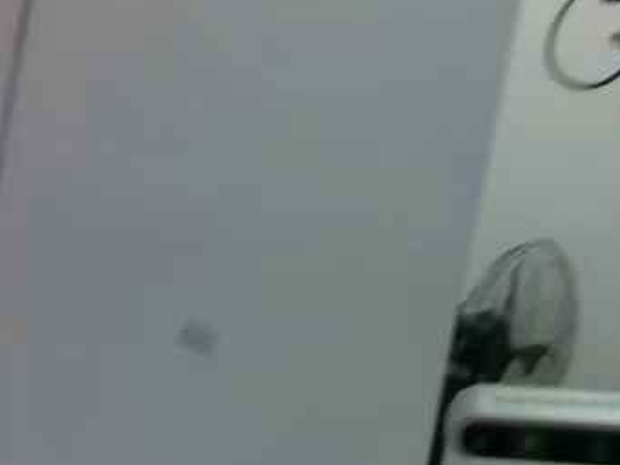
Query: What distance is the surface at (251, 143) from the camera at in inches? Leave out the unit.
Result: 36.6
Query: Which has the larger depth value, the surface at (578, 211) or the surface at (306, 198)?
Result: surface at (578, 211)
Query: Work out how far the surface at (26, 454) is from the camera's viewpoint. Report lengths in inches. Leave out the unit.
Result: 36.5
Query: depth from camera for the surface at (275, 334)
Report lengths in inches. Leave out the unit.
Result: 36.0
Query: What depth does the camera see the surface at (430, 6) at in inches? Leave out the unit.
Result: 36.3
Query: I want to know how far the surface at (262, 403) is from the camera. Report lengths in inches. Leave out the unit.
Result: 35.8
